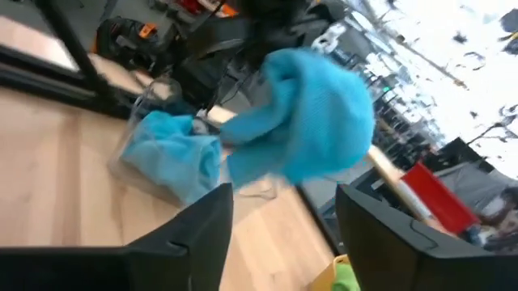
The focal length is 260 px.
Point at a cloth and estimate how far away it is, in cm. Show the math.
Pixel: (175, 157)
Edge pixels: (155, 184), (192, 135)
Span in pixels = sqrt((192 - 155)^2 + (184 - 135)^2) = 61 px
True span ≈ 9.1 cm
Depth = focal length * true span / span in pixels = 260 * 9.1 / 61 = 38.8 cm
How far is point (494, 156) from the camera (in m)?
3.56
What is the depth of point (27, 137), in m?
0.32
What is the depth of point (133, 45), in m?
1.33
